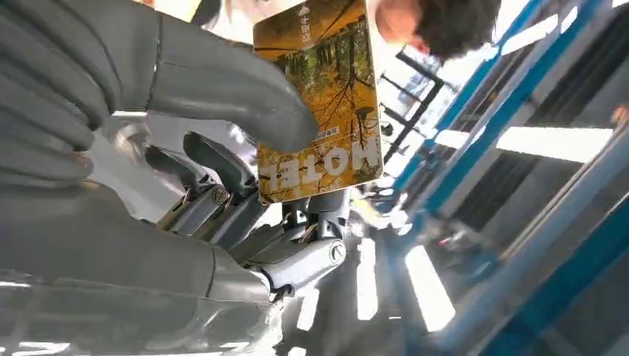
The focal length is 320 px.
Please determine how far apart point <539, 239> and point <380, 220> are. I need it in meters. Reply in plain English. Answer: roughly 1.05 m
What distance separates point <362, 202> from the camera in meters? Reply in plain English. Answer: About 2.15 m.
Compare the depth of point <539, 239> and point <232, 23>. Which is farther? Reply in plain English. Answer: That's point <539, 239>.
Let me know the depth of point <380, 220>. I need it in meters. Reply in plain English. Answer: Roughly 2.23 m from the viewpoint.
Find the real distance, not the image one, between point <379, 206> and point <362, 202>. I need it in meters. Reply in plain English. Answer: The distance is about 0.17 m.
What depth does the camera see point <379, 206> at in meters? Reply in plain English. Answer: I'd say 2.25 m.
